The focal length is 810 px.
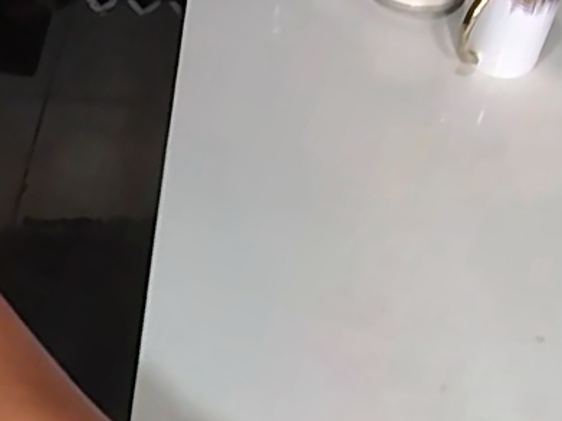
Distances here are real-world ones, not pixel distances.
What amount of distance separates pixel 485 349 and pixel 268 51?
0.379m

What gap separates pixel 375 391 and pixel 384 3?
1.222ft

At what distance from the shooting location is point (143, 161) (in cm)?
179.4

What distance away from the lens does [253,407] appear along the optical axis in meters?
0.461

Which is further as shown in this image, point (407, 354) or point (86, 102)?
point (86, 102)

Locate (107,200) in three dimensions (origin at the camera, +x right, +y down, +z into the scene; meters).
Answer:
(-0.387, -0.024, 1.808)

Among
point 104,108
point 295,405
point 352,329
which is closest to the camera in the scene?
point 295,405

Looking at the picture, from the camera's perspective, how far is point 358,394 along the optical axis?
47.8 centimetres

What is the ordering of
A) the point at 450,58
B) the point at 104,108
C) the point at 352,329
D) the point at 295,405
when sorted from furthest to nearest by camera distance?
the point at 104,108 → the point at 450,58 → the point at 352,329 → the point at 295,405

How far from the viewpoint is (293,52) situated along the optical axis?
0.756 m

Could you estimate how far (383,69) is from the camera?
721mm

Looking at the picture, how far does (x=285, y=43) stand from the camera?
0.758m

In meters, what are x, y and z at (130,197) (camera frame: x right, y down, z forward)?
(-0.333, -0.030, 1.791)

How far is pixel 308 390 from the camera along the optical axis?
18.69 inches

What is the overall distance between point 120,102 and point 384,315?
1.467 meters

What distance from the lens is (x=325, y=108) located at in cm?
74.7

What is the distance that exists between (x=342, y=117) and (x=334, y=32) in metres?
0.078

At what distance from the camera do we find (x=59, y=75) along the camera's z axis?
1.999m

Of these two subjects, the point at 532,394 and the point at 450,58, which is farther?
the point at 450,58

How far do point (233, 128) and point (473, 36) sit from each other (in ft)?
0.805

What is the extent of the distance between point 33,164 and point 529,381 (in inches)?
61.86

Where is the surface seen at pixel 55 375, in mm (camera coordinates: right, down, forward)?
(-91, 66, 331)
